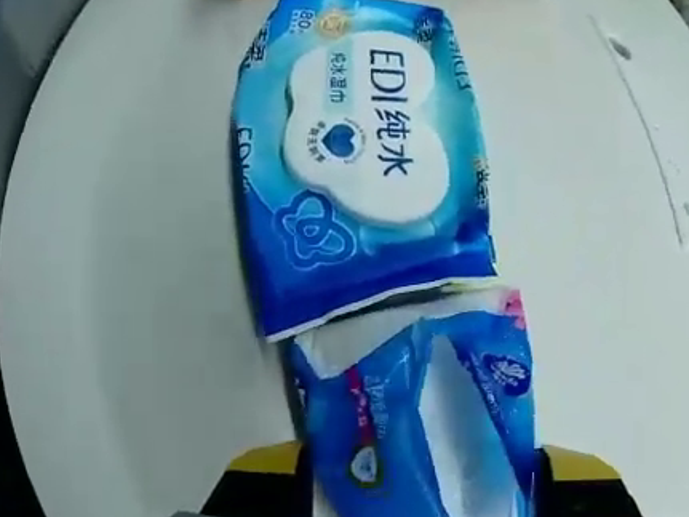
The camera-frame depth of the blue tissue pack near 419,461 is 95 mm.
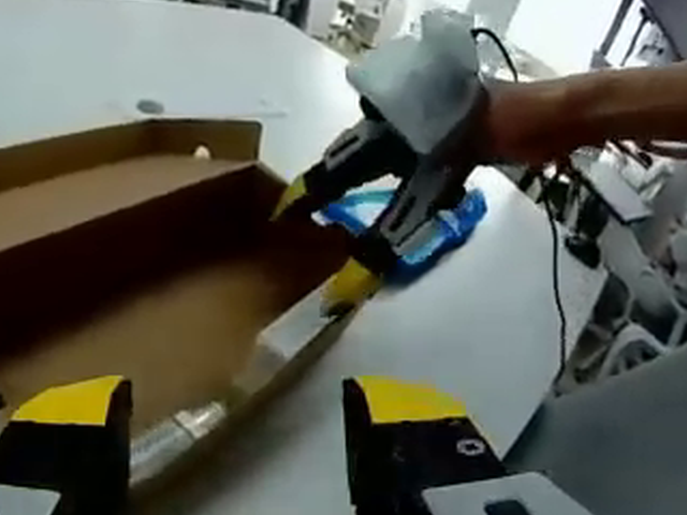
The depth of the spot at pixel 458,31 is 238 mm.
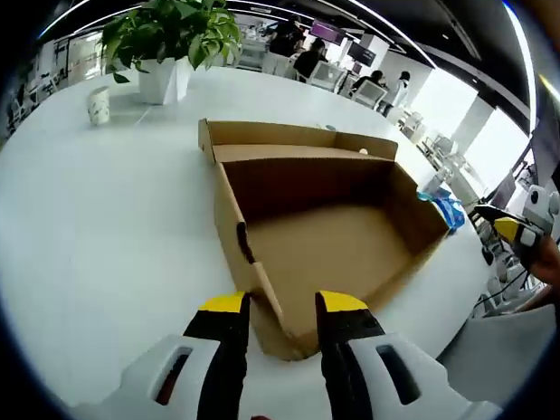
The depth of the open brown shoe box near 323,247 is 232 mm.
